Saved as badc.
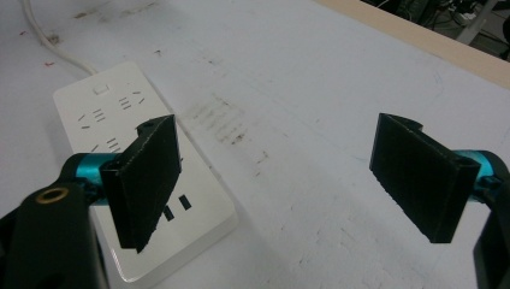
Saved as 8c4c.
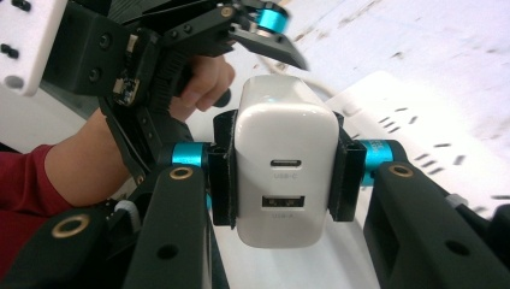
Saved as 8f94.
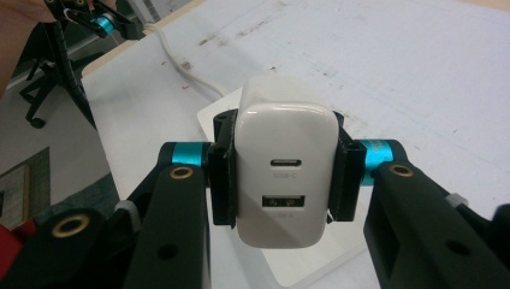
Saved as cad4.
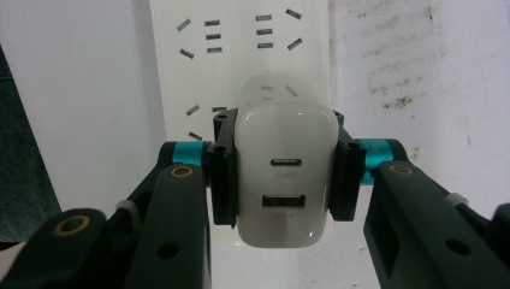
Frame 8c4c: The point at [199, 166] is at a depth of 89 mm.
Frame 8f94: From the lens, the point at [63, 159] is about 1468 mm away.
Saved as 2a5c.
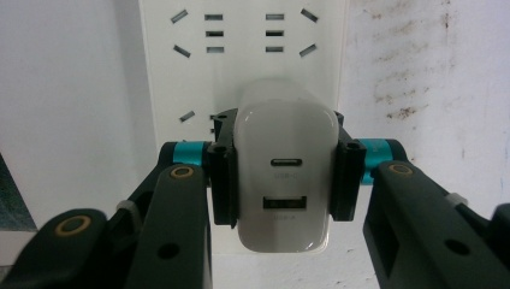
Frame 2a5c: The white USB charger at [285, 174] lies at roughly 90 mm from the camera.
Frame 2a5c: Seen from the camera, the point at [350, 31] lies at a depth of 135 mm.
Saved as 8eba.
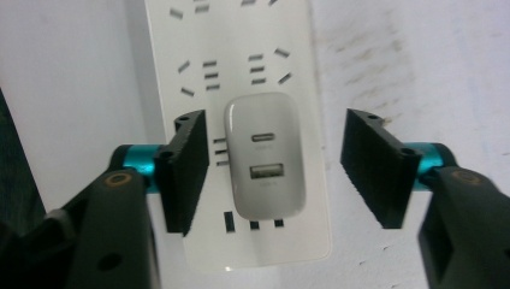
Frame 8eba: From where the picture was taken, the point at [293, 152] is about 143 mm away.
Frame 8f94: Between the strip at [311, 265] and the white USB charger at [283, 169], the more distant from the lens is the strip.
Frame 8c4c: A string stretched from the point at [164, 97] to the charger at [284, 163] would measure 112 mm.
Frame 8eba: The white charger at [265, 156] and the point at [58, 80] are 152 mm apart.
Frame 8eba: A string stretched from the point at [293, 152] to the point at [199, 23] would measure 86 mm.
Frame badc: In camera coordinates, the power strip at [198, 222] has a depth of 184 mm.
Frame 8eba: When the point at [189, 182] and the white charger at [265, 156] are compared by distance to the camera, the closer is the point at [189, 182].
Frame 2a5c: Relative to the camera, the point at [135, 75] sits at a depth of 144 mm.
